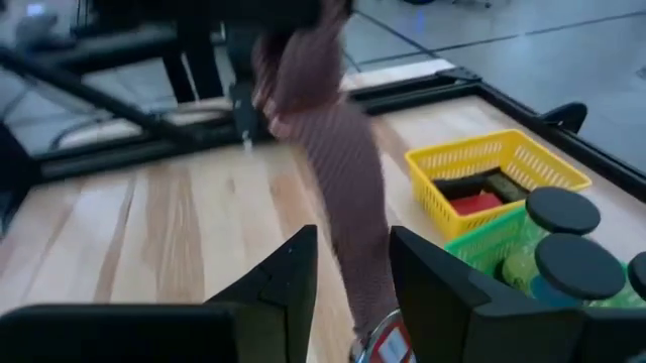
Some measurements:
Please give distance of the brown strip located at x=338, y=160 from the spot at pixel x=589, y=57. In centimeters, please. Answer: ~366.3 cm
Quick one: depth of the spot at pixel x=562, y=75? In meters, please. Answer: About 2.555 m from the camera.
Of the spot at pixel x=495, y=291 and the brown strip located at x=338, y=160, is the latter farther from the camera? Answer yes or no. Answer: yes
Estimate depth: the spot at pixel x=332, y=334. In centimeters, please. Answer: The spot at pixel x=332, y=334 sits about 28.1 cm away.
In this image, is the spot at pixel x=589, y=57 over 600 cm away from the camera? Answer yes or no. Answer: no
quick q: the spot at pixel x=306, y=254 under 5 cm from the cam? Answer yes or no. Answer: no
